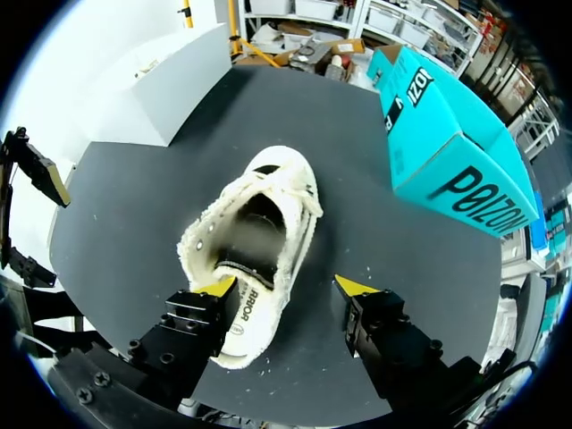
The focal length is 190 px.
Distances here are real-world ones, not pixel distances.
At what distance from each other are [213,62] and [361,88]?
0.348 m

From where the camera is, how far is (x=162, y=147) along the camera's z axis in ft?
0.894

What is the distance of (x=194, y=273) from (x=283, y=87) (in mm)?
382

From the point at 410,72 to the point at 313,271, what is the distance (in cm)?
35.4

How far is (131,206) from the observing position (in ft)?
0.765

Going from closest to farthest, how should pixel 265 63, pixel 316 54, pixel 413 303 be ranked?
pixel 413 303, pixel 316 54, pixel 265 63

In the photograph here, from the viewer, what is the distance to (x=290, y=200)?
16.1 centimetres

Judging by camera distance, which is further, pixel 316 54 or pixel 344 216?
pixel 316 54

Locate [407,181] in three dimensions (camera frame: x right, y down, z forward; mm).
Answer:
(168, -43, 223)

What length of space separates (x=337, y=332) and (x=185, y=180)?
0.296m

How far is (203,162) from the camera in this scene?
0.264m

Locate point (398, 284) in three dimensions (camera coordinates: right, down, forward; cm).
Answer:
(15.3, 10.0, 21.5)

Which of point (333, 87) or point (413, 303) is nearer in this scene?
point (413, 303)

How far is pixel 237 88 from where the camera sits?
33.5 cm

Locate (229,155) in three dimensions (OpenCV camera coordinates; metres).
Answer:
(-0.089, -0.086, 0.270)

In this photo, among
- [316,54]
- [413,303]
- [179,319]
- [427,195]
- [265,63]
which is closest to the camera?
[179,319]

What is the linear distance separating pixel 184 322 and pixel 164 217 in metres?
0.215

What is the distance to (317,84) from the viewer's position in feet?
1.145

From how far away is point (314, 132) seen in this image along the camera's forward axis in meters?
0.294

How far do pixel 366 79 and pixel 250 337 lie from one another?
1.831 m

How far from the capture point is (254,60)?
1.514m

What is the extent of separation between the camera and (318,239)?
23.3 centimetres

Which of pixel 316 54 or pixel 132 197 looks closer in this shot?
pixel 132 197
